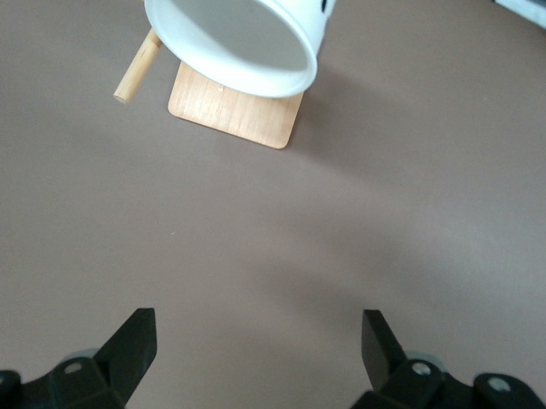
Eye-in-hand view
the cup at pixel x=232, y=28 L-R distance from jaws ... 2 cm left
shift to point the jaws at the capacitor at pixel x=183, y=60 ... not in this picture
